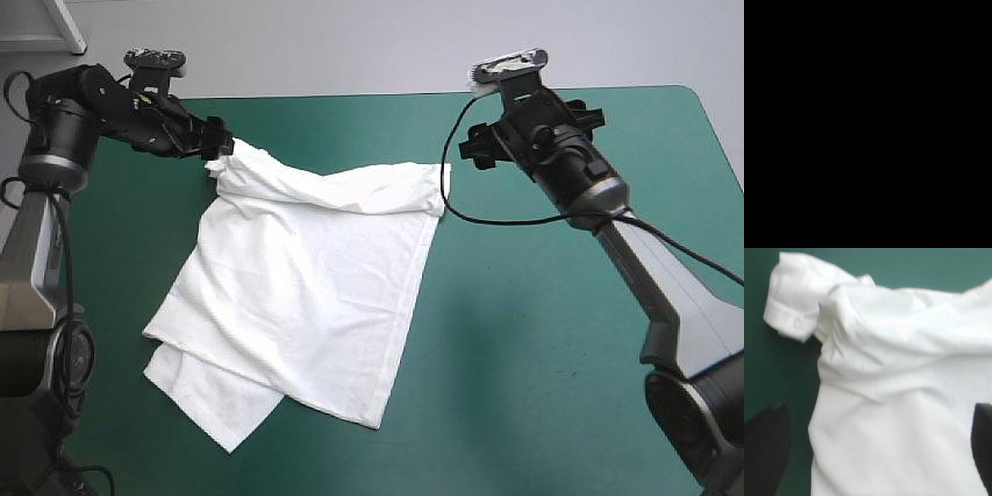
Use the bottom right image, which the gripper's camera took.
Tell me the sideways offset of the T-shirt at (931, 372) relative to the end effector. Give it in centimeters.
Right: 5.4 cm
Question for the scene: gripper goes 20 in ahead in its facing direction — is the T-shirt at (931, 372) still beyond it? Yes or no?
No
